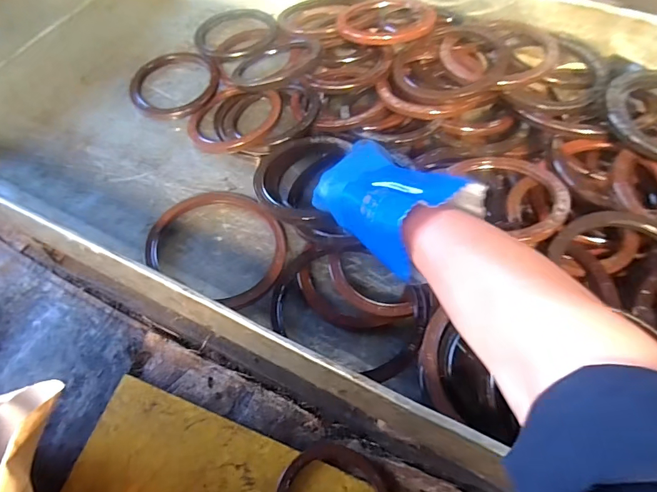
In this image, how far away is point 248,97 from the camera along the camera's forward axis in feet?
2.202

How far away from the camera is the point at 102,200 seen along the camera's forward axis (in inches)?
22.04

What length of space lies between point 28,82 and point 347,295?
64.7 cm

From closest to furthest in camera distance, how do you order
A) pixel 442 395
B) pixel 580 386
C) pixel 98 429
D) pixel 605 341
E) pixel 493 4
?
pixel 580 386
pixel 605 341
pixel 442 395
pixel 98 429
pixel 493 4

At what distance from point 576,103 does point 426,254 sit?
16.93 inches

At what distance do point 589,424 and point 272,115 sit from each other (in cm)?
55.7

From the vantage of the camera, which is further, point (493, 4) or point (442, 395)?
point (493, 4)

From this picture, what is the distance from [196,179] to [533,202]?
47.2 centimetres

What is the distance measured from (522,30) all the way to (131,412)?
810 millimetres

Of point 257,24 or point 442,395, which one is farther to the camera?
point 257,24

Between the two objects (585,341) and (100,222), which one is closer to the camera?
(585,341)

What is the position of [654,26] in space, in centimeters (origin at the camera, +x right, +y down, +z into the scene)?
(50.5, -34.5, 70.7)

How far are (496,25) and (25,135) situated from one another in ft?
2.506

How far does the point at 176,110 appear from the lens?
2.179ft

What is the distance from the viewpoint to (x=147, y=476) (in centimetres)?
52.0

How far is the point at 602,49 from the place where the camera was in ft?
2.436

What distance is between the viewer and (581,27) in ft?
2.416

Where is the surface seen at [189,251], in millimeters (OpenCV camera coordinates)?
(-192, 7, 540)

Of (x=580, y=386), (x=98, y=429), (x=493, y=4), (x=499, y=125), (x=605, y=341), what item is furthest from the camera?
(x=493, y=4)

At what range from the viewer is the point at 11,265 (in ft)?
2.094

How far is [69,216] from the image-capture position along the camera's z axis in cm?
52.9

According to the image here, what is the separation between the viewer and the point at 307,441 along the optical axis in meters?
0.572

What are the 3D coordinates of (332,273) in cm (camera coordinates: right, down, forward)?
(0.3, 3.6, 54.1)
